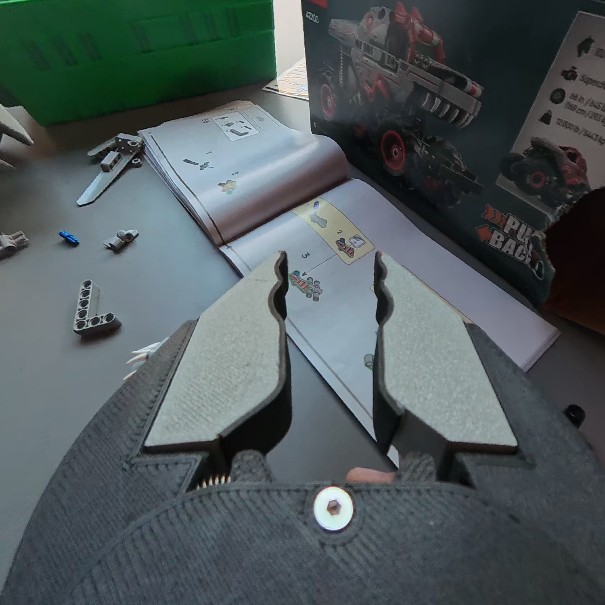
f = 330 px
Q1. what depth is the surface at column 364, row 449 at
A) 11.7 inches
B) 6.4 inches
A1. B)

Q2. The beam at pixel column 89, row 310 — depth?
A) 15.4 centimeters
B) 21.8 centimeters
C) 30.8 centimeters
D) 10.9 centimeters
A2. B)

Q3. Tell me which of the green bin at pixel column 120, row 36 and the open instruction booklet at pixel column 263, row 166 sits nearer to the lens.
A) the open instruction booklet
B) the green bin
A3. A)

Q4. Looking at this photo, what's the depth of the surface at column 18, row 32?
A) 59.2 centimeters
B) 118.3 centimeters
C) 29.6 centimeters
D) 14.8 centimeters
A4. C)

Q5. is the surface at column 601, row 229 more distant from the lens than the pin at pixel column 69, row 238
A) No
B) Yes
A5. A)

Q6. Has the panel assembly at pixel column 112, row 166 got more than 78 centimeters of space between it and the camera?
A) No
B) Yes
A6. A)

